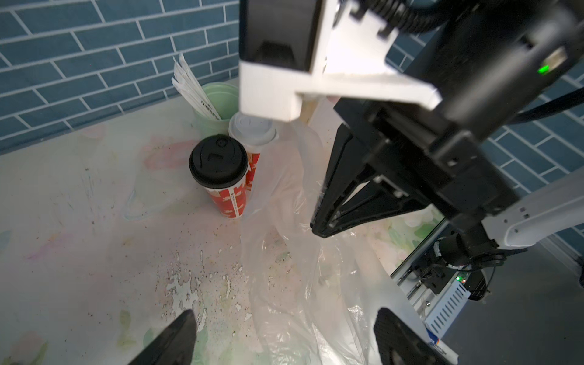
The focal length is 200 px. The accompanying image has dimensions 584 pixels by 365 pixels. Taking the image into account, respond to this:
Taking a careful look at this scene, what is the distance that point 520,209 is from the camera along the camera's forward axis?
1.016 ft

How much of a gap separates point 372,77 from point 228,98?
0.401 meters

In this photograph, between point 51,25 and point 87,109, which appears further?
point 87,109

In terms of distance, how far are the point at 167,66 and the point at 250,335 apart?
2.189 ft

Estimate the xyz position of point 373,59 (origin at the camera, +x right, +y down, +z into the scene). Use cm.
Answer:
(3.6, -5.3, 8.4)

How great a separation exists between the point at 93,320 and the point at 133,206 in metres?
0.202

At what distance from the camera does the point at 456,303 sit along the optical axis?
44.1 cm

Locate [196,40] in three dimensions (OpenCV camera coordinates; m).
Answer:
(-0.251, -0.409, 0.575)

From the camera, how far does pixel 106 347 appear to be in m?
0.336

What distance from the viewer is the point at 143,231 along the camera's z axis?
0.423 metres

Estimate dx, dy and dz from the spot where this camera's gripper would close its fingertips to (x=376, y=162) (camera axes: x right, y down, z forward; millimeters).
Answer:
(50, -67, 17)

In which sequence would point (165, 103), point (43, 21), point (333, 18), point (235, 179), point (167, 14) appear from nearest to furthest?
point (333, 18), point (235, 179), point (43, 21), point (167, 14), point (165, 103)

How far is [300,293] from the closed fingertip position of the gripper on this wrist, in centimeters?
34.4

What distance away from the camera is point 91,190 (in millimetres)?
448

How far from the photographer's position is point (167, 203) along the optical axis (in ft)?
1.493

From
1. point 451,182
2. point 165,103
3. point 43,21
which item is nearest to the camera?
point 451,182

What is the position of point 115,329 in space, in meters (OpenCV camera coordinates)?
(-0.290, 0.213, 0.348)

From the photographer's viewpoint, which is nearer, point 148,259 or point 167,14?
point 148,259

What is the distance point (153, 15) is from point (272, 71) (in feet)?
2.029

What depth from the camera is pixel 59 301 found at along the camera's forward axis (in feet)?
1.162

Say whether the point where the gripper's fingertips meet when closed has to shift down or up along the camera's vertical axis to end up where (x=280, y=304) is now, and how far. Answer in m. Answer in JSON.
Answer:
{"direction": "down", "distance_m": 0.147}

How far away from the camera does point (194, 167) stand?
0.971 ft

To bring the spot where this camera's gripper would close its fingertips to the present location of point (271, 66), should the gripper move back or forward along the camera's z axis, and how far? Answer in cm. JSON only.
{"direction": "back", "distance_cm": 2.2}

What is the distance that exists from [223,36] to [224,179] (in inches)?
21.41

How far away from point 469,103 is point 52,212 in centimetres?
64.9

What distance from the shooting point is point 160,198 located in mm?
459
